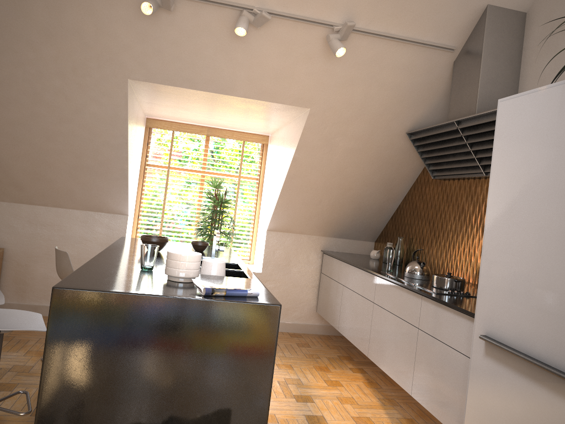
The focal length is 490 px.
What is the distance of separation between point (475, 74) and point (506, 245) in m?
1.69

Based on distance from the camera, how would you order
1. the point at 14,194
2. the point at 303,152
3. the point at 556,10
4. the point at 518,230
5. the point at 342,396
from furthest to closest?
the point at 14,194 → the point at 303,152 → the point at 342,396 → the point at 556,10 → the point at 518,230

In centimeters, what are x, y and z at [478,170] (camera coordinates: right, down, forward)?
(146, -15, 364)

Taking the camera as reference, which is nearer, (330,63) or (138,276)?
(138,276)

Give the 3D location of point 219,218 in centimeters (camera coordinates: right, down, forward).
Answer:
(-67, 29, 522)

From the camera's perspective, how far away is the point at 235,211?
19.0ft

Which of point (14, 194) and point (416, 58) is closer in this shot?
point (416, 58)

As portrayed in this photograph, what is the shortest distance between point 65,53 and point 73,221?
197cm

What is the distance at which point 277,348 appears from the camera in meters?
4.72

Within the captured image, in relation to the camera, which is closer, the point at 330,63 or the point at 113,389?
the point at 113,389

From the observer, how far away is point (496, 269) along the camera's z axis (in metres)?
2.19

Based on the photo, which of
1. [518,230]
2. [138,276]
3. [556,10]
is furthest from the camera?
[556,10]

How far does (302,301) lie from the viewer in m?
5.40

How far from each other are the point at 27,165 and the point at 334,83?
2.85m

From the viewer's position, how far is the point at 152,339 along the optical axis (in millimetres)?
2148

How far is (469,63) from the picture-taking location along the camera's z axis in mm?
3510

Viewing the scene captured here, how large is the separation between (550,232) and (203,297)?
4.84 feet

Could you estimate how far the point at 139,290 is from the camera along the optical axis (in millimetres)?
2200

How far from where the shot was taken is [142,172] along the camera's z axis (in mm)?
5643

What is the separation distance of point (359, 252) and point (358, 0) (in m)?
2.99

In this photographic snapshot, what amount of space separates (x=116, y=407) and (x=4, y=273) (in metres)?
3.35

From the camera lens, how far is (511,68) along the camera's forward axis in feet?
11.2

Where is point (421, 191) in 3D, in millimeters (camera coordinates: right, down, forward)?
(1317, 1, 4621)
